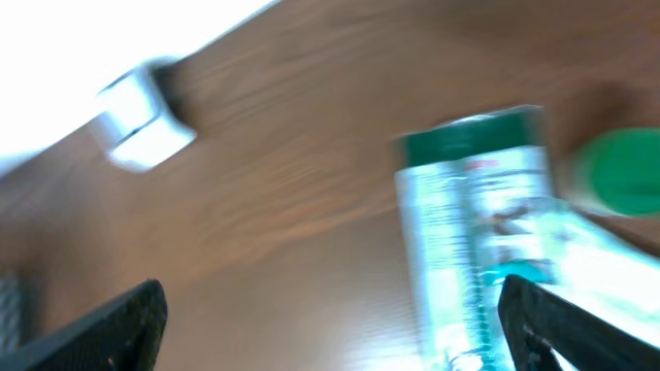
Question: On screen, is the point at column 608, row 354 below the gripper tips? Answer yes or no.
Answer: Yes.

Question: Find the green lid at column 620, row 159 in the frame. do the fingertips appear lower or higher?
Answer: Lower.

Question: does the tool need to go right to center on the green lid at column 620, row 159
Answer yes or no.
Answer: Yes.

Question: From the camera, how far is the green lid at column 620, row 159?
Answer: 260 millimetres.

